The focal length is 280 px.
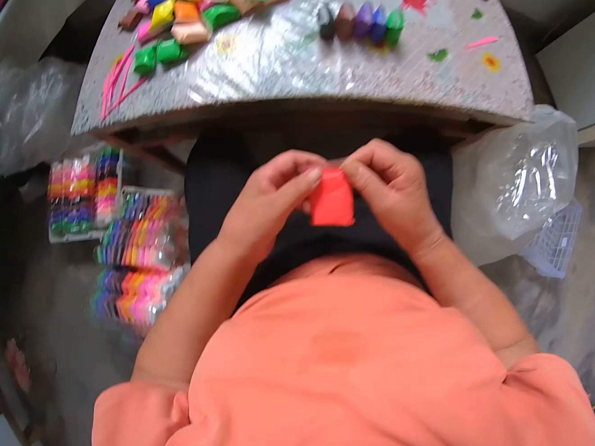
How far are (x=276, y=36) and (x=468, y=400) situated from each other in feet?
1.70

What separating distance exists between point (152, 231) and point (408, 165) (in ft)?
2.30

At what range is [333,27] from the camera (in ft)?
1.23

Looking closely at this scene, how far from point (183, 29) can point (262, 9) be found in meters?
0.14

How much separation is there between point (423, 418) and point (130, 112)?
1.813 ft

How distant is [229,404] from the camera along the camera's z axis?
0.520 feet

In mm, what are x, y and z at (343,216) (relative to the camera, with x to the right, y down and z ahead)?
(47, -7, 284)

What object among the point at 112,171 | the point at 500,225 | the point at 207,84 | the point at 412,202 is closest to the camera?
the point at 412,202

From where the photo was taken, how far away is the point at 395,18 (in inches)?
12.90

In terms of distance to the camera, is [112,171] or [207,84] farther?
[112,171]

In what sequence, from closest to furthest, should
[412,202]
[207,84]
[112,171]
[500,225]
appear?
[412,202] → [207,84] → [500,225] → [112,171]

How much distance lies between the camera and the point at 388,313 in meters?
0.22

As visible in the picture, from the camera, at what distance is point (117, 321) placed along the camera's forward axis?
0.60m

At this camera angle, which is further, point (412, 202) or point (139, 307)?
point (139, 307)

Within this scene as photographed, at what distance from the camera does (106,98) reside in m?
0.39

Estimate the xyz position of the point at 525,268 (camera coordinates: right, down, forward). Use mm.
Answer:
(1126, 234, 1030)

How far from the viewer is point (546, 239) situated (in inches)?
40.45

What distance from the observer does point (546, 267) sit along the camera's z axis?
98.9 cm

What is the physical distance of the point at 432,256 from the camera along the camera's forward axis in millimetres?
264

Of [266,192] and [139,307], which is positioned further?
[139,307]

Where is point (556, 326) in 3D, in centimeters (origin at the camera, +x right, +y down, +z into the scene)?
(146.0, 61.6, 99.3)

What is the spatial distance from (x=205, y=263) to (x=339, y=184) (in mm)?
156

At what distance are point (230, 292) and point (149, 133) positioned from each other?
1.656 feet
